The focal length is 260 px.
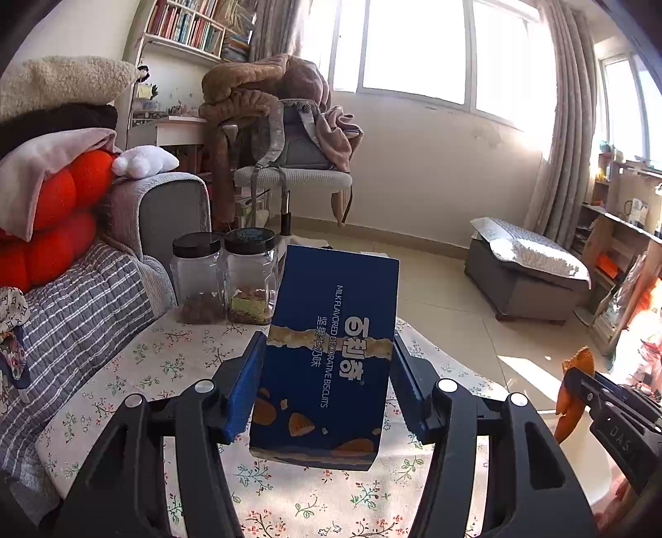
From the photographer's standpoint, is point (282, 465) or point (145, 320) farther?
point (145, 320)

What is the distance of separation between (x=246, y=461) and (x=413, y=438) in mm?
209

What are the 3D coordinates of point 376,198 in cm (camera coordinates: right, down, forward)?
(35.2, -53.2, 172.0)

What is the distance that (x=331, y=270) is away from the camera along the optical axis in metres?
0.115

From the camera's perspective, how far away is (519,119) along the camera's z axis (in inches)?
45.58

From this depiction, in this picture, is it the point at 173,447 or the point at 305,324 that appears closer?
the point at 305,324

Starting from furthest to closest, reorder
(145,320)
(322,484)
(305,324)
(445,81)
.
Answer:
(445,81) → (145,320) → (322,484) → (305,324)

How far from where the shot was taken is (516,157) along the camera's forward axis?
4.190 ft

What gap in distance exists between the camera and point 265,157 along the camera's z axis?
910mm

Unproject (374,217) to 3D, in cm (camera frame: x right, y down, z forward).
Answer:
(34.5, -40.6, 178.1)

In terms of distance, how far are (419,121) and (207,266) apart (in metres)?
1.644

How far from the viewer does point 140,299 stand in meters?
0.384

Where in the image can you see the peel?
[573,397]

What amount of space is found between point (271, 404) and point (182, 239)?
0.424 meters

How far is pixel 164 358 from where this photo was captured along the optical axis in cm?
34.5

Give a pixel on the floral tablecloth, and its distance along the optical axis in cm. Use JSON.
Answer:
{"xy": [166, 373], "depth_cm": 32.0}

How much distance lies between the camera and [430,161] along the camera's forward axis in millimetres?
1503

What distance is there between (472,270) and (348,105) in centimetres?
135.8

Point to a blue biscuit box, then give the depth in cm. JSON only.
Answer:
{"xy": [331, 331], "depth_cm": 10.4}

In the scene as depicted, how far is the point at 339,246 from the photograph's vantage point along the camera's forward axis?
1639 millimetres
